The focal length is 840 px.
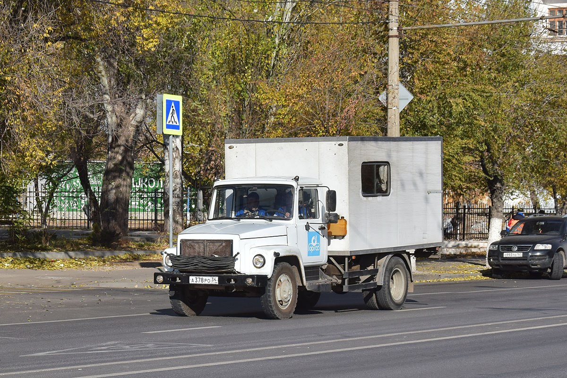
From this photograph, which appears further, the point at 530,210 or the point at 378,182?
the point at 530,210

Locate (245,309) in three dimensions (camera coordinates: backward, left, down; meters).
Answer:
(-15.00, 0.67, 2.16)

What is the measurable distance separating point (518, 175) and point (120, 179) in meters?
14.1

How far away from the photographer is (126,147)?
97.8 ft

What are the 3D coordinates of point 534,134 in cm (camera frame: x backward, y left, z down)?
(-2841, -853, -185)

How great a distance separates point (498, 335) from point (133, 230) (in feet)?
108

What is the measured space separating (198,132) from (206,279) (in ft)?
50.5

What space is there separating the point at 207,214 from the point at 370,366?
598 cm

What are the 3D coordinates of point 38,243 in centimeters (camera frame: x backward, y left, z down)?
(-2556, 750, 165)

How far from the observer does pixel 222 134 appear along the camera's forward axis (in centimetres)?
2453

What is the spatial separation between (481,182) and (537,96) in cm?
547

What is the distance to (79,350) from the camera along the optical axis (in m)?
9.90

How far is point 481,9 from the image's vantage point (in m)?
26.6

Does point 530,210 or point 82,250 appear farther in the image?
point 530,210

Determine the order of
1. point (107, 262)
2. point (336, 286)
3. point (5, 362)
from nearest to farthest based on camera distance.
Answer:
1. point (5, 362)
2. point (336, 286)
3. point (107, 262)

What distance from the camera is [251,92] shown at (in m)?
24.0

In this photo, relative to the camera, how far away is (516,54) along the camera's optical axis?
2666cm

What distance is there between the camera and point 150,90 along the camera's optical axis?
2684 cm

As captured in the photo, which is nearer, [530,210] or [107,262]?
[107,262]

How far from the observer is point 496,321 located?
1321 centimetres

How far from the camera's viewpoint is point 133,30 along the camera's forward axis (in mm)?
22391

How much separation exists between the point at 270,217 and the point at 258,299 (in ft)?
12.8

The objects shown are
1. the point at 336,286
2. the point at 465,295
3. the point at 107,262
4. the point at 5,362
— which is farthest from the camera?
the point at 107,262
